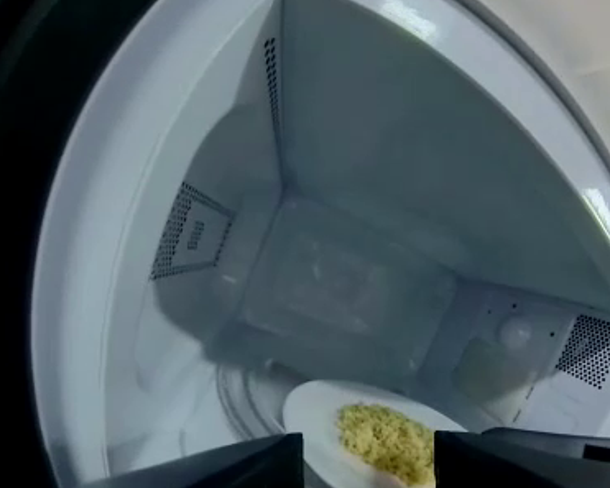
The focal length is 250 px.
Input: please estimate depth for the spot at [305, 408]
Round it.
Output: ~12 cm
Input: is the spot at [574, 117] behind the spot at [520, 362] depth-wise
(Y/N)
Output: N
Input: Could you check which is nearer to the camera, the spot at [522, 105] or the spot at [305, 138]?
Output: the spot at [522, 105]
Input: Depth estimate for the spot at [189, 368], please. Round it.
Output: ~16 cm
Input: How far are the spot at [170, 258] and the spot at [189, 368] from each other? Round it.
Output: ~7 cm
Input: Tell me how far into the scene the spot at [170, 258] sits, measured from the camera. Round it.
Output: ~15 cm
